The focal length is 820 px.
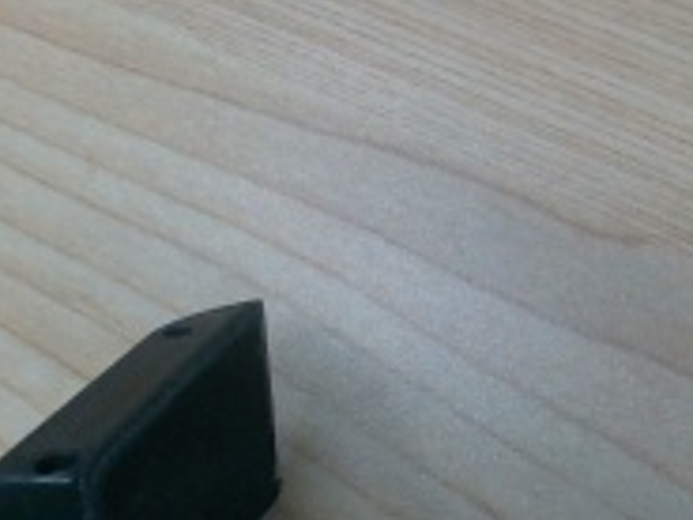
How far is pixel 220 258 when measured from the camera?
12.1 centimetres

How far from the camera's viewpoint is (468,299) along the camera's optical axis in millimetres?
110

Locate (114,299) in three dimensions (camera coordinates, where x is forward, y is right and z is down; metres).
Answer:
(0.121, -0.031, 0.006)

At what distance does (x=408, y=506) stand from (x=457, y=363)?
0.020 meters

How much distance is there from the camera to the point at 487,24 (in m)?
0.137

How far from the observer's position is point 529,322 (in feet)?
0.351

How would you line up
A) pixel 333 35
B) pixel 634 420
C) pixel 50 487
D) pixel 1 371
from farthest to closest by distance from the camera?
pixel 333 35, pixel 1 371, pixel 634 420, pixel 50 487

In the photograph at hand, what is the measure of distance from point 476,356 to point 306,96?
53mm

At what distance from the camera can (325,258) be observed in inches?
4.66

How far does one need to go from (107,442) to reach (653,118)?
9.2cm

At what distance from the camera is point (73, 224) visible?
12.9 centimetres

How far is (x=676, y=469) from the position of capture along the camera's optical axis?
9.3 centimetres

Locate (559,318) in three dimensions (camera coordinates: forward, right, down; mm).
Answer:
(106, 28, 8)

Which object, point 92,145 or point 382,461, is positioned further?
point 92,145

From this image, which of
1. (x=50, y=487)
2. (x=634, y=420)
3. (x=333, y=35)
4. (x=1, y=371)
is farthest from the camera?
(x=333, y=35)

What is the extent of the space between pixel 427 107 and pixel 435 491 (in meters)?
0.061

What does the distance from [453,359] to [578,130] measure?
0.139ft

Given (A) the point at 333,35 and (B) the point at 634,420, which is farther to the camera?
(A) the point at 333,35

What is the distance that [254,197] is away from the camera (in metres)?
0.126

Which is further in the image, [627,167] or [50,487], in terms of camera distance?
[627,167]

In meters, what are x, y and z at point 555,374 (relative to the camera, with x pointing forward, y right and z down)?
(0.102, 0.027, 0.015)

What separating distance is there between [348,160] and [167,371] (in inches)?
2.31

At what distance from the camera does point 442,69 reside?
13.3 centimetres
